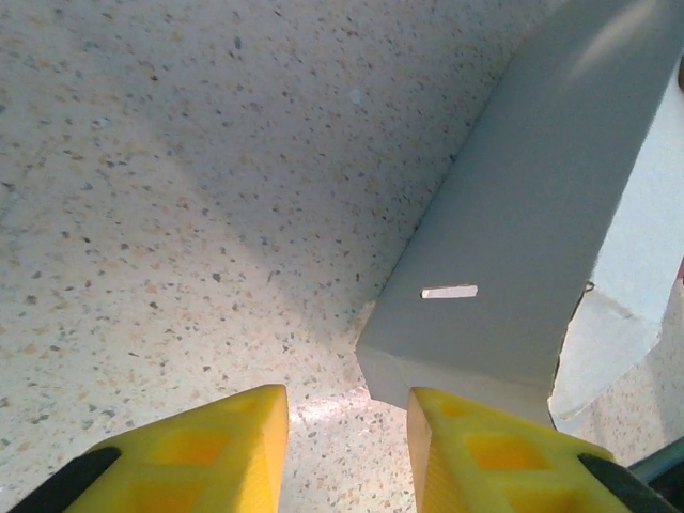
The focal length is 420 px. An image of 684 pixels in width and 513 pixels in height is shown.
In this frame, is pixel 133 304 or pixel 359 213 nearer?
pixel 133 304

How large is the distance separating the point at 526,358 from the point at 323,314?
11.5cm

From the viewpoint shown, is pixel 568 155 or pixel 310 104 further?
pixel 310 104

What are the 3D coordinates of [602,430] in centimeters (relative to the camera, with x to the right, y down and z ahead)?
(21.7, 14.5, 34.3)

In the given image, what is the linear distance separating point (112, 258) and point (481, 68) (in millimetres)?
238

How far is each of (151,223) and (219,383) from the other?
0.246 ft

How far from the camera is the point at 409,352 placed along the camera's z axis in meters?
0.163

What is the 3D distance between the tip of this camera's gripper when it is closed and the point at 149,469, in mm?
45

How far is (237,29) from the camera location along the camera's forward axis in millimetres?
186

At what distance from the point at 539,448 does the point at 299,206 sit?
0.514 feet

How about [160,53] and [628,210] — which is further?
[160,53]

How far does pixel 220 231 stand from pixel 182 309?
1.46 inches

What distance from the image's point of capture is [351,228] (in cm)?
21.7

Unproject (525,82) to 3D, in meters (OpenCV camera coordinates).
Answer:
(0.101, -0.095, 0.227)

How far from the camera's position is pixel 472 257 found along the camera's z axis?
0.541ft

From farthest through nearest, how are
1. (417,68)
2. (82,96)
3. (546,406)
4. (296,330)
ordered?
(417,68)
(296,330)
(82,96)
(546,406)

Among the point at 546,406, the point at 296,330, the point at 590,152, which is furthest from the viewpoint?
the point at 296,330

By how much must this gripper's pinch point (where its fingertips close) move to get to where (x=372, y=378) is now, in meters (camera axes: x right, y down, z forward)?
(0.014, 0.028, 0.118)

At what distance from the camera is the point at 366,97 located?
22.1 cm

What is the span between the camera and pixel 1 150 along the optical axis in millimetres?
145

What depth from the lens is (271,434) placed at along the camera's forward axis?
7.8 cm

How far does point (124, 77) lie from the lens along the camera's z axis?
6.44 inches

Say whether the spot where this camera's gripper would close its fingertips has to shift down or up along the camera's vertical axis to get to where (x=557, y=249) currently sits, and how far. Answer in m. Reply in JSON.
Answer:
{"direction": "up", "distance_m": 0.036}

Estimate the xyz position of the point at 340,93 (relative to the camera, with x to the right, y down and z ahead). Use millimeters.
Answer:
(-1, -83, 213)

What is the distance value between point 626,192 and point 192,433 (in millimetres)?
122

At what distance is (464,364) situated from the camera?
0.428 ft

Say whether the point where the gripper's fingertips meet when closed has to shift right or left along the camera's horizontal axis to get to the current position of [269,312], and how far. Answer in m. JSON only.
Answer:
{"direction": "left", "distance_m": 0.035}
